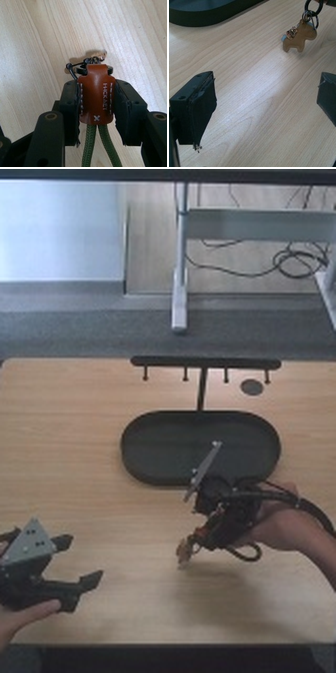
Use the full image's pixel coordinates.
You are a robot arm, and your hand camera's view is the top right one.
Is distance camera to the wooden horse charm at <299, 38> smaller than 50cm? Yep
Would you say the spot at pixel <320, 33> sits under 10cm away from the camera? Nope
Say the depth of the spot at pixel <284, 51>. Roughly 24.9cm.
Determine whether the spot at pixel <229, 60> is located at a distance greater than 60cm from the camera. Nope
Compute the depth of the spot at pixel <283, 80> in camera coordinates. The camera is 21.7cm from the spot at pixel <283, 80>.
